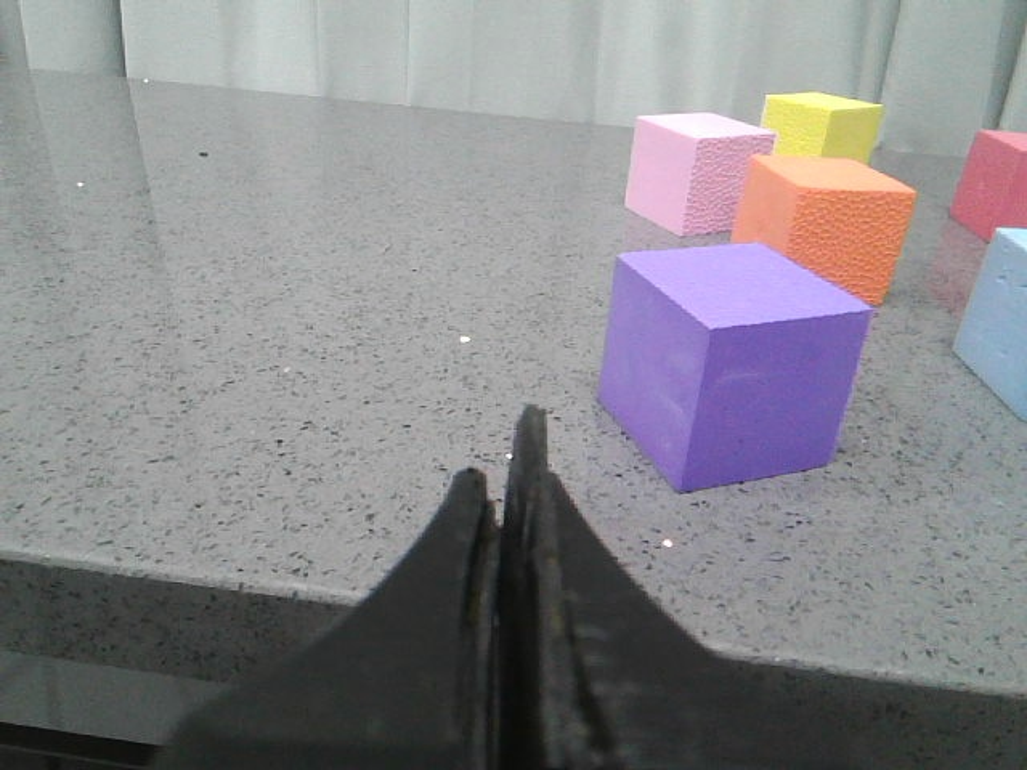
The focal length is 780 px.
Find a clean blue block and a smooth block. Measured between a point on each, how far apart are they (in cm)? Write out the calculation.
Clean blue block: pixel (992, 329), depth ≈ 33.1 cm
Smooth block: pixel (732, 352), depth ≈ 23.3 cm
Offset in the image plane ≈ 13.5 cm
Depth offset = 33.1 - 23.3 = 9.8 cm
Distance = sqrt(offset in the image plane^2 + depth offset^2) = sqrt(13.5^2 + 9.8^2) = 16.7 cm
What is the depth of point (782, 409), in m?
0.25
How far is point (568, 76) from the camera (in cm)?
75.0
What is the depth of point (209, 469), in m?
0.25
